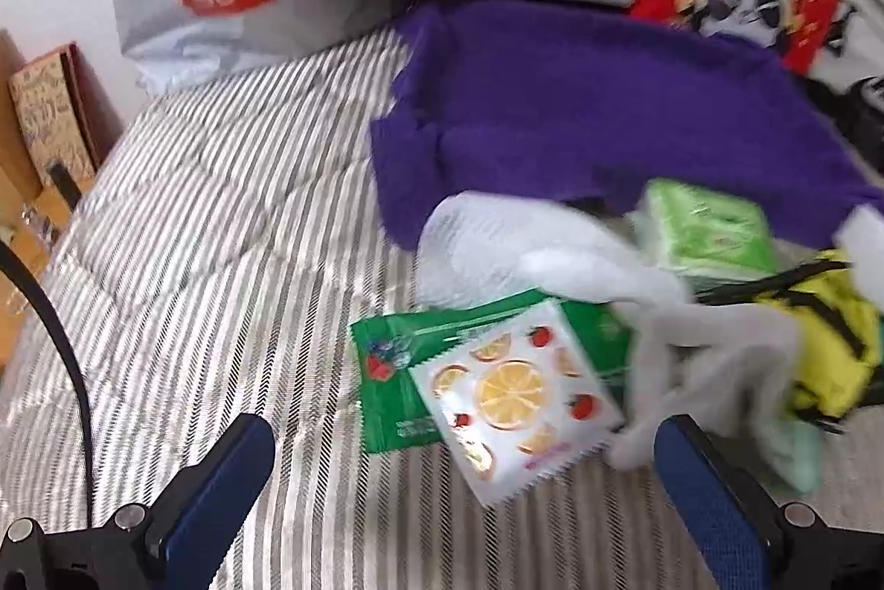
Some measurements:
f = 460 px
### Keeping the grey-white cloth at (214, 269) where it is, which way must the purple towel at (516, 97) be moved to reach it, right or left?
left

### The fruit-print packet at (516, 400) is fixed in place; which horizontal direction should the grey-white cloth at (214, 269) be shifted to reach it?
right

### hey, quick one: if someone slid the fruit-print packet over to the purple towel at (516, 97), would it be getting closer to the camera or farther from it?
farther

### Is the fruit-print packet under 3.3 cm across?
No.

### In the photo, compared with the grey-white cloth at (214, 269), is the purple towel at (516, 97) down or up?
up

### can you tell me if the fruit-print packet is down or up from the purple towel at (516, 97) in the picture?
down

